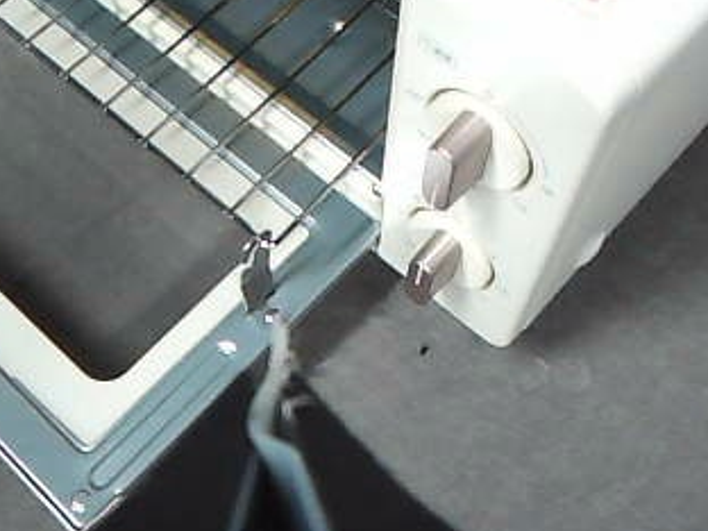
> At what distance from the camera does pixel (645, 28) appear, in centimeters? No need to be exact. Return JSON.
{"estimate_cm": 26}
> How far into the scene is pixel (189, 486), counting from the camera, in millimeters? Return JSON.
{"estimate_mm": 96}
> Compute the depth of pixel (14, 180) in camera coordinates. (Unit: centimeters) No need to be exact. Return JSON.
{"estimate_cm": 46}
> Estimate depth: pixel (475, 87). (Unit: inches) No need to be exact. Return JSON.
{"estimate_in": 11}
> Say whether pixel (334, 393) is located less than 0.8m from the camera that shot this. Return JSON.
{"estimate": true}
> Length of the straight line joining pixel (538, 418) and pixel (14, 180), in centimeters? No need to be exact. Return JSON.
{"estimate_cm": 25}
